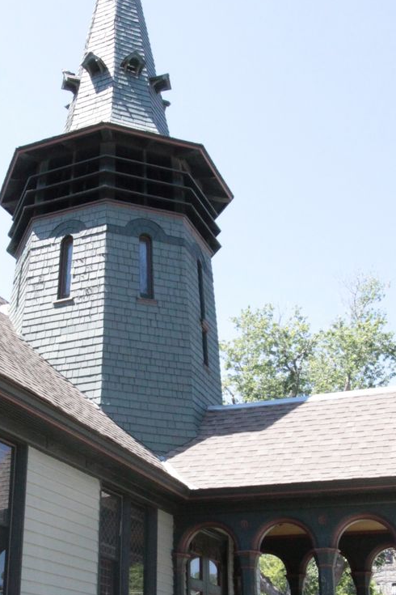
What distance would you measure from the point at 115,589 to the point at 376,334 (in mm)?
24641

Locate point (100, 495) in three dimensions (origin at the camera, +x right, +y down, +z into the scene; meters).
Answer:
(-1.22, 2.46, 10.67)

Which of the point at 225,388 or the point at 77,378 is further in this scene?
the point at 225,388

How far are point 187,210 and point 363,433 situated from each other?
5998mm

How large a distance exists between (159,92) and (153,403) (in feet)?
26.1

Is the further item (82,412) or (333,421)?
(333,421)

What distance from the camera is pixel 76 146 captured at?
54.6ft

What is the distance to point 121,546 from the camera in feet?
36.1

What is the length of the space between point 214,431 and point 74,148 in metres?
6.09

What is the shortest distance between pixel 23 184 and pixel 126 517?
28.3ft

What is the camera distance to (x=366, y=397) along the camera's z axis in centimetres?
1372

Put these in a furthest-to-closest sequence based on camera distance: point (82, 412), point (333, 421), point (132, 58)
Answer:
1. point (132, 58)
2. point (333, 421)
3. point (82, 412)

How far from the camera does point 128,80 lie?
18.5 m

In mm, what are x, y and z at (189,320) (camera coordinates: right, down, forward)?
(-156, 414, 15629)

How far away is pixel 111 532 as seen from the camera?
36.1 feet

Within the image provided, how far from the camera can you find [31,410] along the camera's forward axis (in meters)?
8.59

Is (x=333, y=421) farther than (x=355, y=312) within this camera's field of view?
No

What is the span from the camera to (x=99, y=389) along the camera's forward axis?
14.3m

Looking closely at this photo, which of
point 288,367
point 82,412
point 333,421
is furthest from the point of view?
point 288,367

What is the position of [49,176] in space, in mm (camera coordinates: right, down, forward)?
(-2827, -2267, 16808)

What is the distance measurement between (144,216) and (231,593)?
696 cm

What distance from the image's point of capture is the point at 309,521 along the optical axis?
39.0 feet

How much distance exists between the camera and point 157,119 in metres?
18.3
